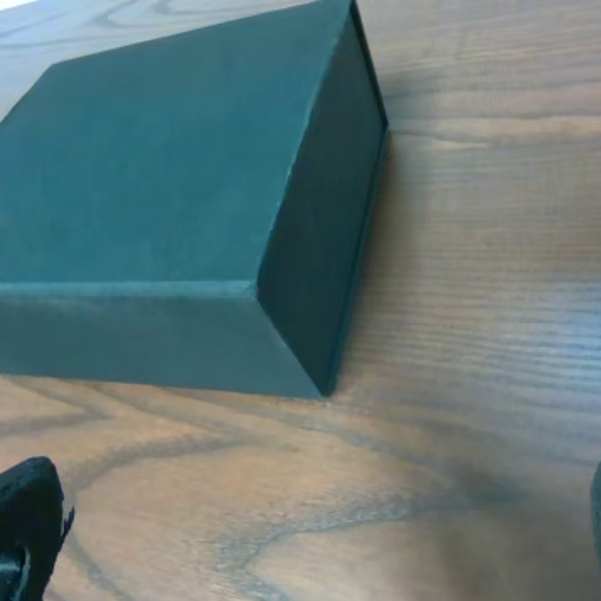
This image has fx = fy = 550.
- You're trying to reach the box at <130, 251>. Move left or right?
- Left, that's it.
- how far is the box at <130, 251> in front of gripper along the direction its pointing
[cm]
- Roughly 11.8 cm ahead of the tips.
